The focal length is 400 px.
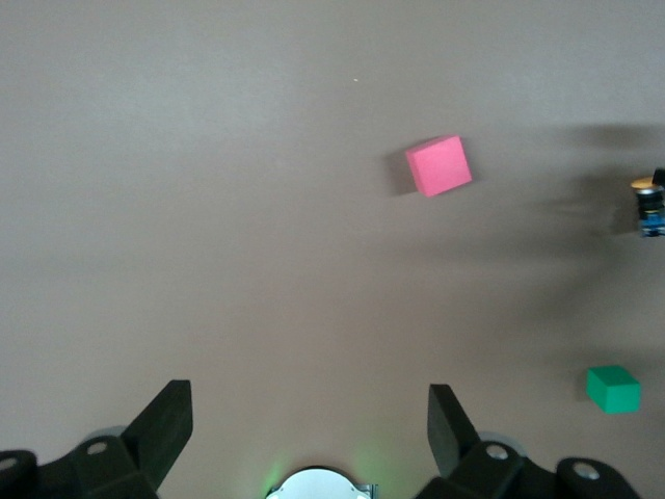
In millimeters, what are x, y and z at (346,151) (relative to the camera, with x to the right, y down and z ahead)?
(15, -140, 550)

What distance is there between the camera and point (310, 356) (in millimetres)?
639

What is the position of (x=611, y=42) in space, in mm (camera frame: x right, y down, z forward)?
(351, -270, 509)

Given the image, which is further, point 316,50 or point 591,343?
point 591,343

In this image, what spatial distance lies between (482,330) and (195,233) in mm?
458

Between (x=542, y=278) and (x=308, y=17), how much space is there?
49.0cm

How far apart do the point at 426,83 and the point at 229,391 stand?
55.3 cm

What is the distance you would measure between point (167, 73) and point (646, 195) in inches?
24.70

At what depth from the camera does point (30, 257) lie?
596 mm

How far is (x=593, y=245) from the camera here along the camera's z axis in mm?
586

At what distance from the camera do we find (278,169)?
55.8 centimetres

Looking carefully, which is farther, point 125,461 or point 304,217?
point 304,217

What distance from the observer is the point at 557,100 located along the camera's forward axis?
1.735 feet

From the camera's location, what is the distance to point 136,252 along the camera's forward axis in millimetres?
593

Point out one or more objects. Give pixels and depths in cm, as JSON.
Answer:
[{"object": "pink cube", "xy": [437, 164], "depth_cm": 49.8}, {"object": "green cube", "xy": [612, 388], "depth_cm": 60.7}]

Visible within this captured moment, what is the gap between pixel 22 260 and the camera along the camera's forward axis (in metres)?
0.60

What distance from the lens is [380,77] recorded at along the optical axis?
523mm

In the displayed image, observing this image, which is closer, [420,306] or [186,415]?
[186,415]
